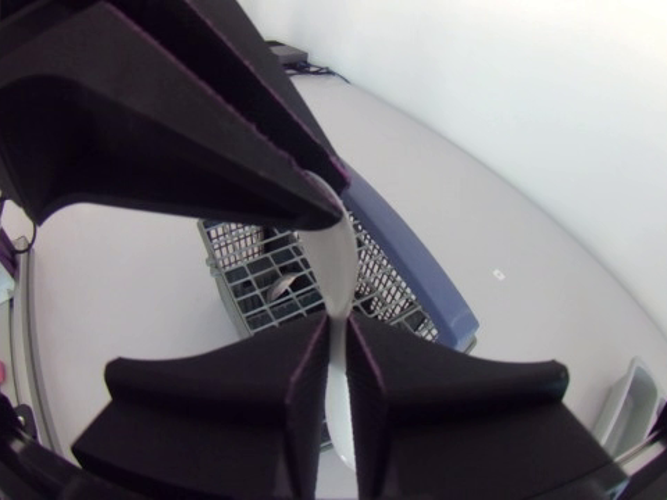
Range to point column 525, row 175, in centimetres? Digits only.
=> 58.4
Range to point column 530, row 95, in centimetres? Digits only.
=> 49.4
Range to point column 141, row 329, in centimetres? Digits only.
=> 30.7
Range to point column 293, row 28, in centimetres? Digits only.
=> 97.2
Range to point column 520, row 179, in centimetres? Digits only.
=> 60.0
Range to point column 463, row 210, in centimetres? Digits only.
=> 52.5
